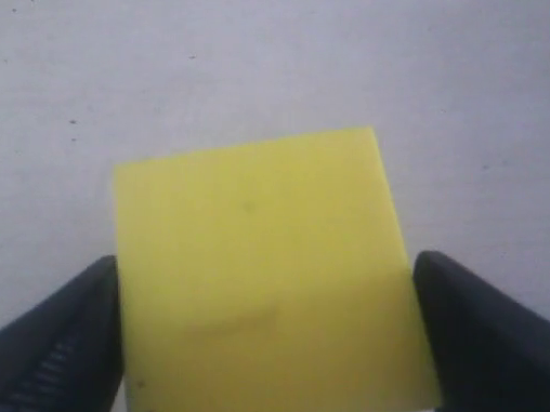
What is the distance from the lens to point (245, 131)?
18.6cm

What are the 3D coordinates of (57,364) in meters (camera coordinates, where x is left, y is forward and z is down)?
(0.034, 0.082, 0.025)

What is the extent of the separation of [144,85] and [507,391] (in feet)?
0.509

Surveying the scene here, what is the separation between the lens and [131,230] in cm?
11.0

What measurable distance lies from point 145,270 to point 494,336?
65 millimetres

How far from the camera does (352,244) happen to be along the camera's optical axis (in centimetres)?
11.1

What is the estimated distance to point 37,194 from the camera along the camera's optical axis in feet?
0.574

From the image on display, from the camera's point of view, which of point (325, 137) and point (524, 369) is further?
point (325, 137)

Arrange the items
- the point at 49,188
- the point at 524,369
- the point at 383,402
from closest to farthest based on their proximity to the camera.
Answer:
the point at 524,369, the point at 383,402, the point at 49,188

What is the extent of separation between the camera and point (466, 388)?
0.090 meters

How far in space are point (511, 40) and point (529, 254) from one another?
84mm

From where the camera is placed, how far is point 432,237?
178 millimetres

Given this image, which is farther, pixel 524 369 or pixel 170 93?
pixel 170 93

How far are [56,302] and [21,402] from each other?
2.5cm

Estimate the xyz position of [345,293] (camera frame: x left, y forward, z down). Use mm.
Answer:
(-14, 107, 18)

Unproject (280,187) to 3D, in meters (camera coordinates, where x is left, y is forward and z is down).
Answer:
(-0.001, 0.115, -0.004)

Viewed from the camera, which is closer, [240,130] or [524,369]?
[524,369]

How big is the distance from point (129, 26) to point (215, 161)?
10.8 centimetres

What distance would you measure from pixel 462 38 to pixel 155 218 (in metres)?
0.150

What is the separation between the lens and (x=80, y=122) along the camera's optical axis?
18.3 centimetres

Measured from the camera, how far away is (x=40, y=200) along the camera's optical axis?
0.572ft

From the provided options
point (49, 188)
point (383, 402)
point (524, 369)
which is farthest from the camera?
point (49, 188)

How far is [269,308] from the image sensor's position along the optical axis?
0.105 m
